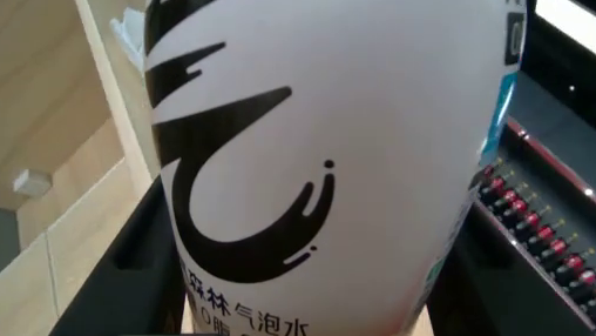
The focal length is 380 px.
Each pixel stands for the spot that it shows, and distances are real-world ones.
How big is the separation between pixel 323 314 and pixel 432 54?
49mm

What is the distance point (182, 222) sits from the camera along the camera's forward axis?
0.072 m

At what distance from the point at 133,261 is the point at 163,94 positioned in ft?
0.130

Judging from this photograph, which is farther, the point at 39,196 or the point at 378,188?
the point at 39,196

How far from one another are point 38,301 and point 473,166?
431mm

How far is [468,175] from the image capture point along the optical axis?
66 mm

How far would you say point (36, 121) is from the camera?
1.055 metres

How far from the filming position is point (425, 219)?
0.218 feet

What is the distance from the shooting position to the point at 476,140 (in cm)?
6.3

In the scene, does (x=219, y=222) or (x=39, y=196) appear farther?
(x=39, y=196)

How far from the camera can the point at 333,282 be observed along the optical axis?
0.069m

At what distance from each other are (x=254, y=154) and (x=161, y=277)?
0.118ft

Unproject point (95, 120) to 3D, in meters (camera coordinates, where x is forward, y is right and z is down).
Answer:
(1.142, -0.623, -0.146)

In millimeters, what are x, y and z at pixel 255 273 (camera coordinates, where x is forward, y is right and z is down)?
(69, -8, 19)

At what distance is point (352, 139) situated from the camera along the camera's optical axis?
5.8cm

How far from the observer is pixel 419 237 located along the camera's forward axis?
6.8cm

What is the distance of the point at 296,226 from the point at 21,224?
146.2 centimetres

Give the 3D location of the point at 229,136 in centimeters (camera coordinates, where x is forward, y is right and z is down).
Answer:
(6.0, -1.1, -0.5)

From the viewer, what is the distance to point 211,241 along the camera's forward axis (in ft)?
0.229

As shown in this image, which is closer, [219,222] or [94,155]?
[219,222]

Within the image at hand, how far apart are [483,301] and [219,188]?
0.173 feet
